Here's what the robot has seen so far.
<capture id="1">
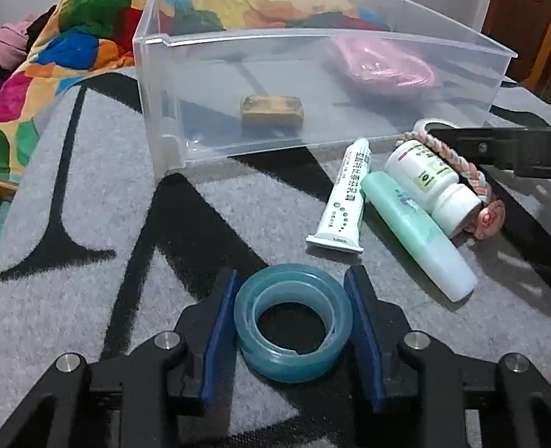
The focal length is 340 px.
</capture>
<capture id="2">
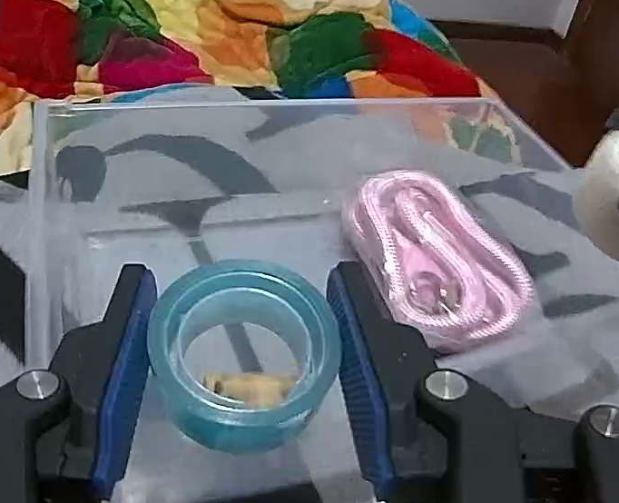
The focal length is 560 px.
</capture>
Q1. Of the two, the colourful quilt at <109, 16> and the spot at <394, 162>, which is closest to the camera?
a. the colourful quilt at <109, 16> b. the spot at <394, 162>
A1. b

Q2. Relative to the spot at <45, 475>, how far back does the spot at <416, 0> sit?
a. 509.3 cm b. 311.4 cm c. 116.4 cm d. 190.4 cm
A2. d

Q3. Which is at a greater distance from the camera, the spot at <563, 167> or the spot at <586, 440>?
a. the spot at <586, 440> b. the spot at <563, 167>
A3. b

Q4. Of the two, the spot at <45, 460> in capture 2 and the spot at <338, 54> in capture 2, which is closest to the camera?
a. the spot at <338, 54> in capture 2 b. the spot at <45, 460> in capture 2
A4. b

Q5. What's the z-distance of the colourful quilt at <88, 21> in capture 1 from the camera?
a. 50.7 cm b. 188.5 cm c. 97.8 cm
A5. a

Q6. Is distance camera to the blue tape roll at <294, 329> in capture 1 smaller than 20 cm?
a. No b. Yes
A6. b

